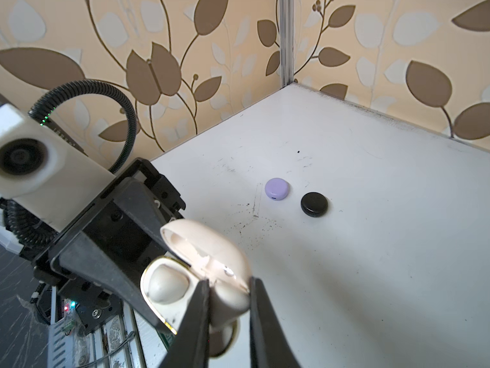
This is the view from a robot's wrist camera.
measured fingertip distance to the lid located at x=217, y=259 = 14 mm
